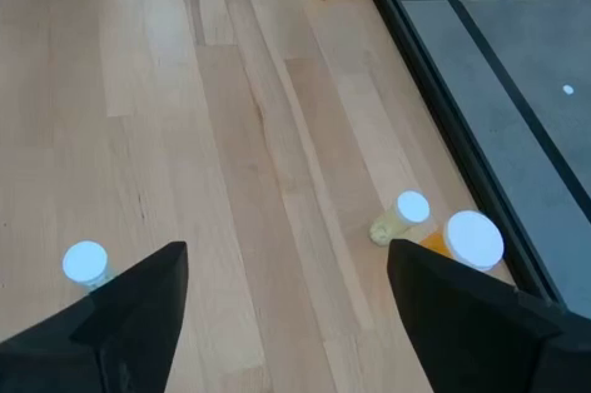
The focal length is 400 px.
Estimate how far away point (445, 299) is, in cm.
8.4
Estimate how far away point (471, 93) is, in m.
1.738
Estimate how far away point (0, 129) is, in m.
0.351
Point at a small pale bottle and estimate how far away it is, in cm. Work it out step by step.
Location: (87, 272)
Endpoints: (66, 275), (106, 255)
Span in pixels = √((106 - 66)² + (275 - 255)²) = 45 px
Real span ≈ 2.6 cm
Depth = focal length × real span / span in pixels = 400 × 2.6 / 45 = 23.1 cm
